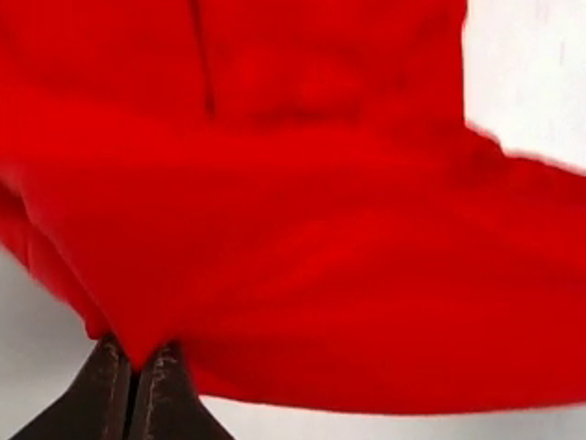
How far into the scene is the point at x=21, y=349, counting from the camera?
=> Roughly 30.0 centimetres.
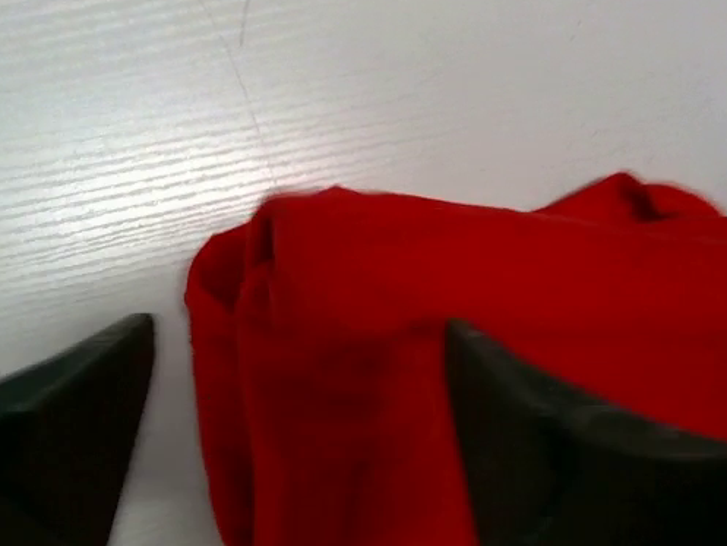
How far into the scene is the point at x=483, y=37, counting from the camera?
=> Roughly 24.0 centimetres.
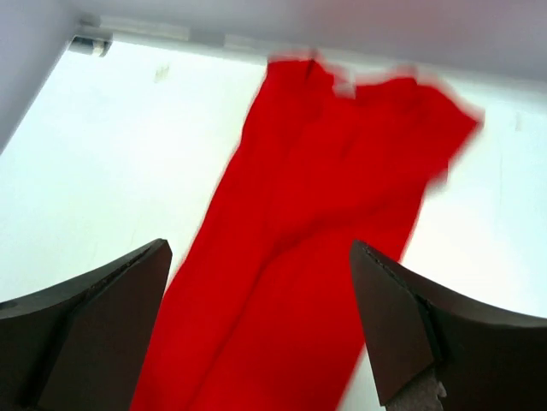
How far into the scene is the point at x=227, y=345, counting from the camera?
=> Roughly 37.2 centimetres.
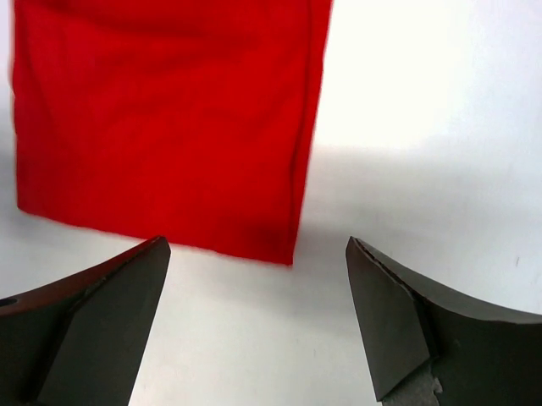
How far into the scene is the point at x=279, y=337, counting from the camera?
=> Roughly 27.8 centimetres.
